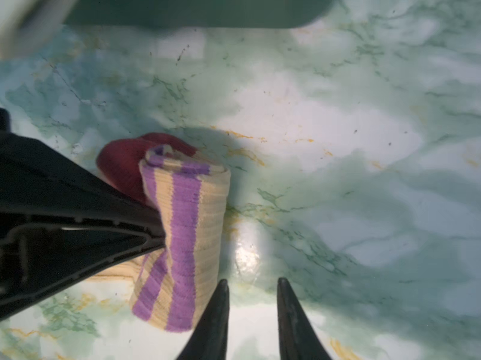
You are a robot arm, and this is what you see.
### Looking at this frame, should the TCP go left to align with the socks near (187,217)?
Yes.

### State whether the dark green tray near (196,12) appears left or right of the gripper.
Left.

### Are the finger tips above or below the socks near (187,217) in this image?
Below.

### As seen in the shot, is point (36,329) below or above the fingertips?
Below.

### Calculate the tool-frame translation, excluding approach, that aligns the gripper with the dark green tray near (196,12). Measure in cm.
Left 3.4 cm, then up 11.7 cm.

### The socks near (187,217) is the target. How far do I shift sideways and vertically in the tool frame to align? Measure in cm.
Left 3.0 cm, then up 2.6 cm.

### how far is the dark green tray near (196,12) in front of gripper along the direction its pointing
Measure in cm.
10.1 cm.

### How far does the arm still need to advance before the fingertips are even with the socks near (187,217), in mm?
18 mm.

